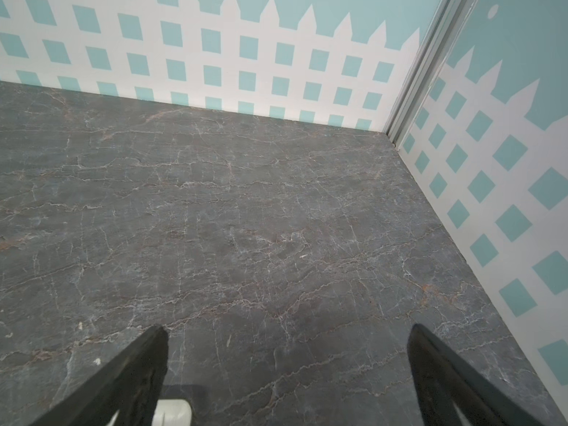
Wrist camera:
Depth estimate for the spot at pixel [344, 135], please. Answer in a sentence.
The spot at pixel [344, 135] is at a depth of 43.5 cm.
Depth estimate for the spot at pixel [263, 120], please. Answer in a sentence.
The spot at pixel [263, 120] is at a depth of 42.2 cm.
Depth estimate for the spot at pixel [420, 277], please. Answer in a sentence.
The spot at pixel [420, 277] is at a depth of 25.7 cm.
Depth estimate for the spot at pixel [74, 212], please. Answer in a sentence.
The spot at pixel [74, 212] is at a depth of 24.4 cm.
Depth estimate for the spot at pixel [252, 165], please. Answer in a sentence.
The spot at pixel [252, 165] is at a depth of 33.5 cm.
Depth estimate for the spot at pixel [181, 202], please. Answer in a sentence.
The spot at pixel [181, 202] is at a depth of 27.3 cm.
